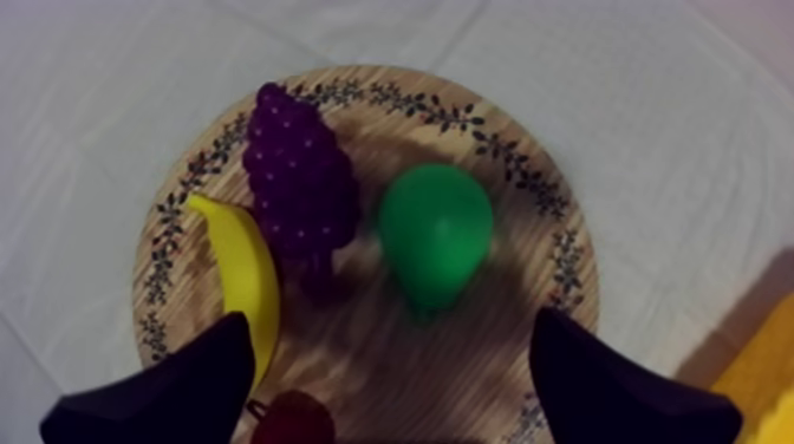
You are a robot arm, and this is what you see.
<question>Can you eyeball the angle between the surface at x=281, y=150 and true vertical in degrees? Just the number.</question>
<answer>81</answer>
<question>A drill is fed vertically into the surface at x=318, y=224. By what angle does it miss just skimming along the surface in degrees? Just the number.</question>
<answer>50</answer>
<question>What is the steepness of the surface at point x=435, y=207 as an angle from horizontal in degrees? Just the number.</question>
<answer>8</answer>
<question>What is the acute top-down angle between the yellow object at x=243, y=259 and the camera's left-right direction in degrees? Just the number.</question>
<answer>66</answer>
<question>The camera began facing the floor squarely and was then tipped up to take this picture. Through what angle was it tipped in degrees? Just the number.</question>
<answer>9</answer>
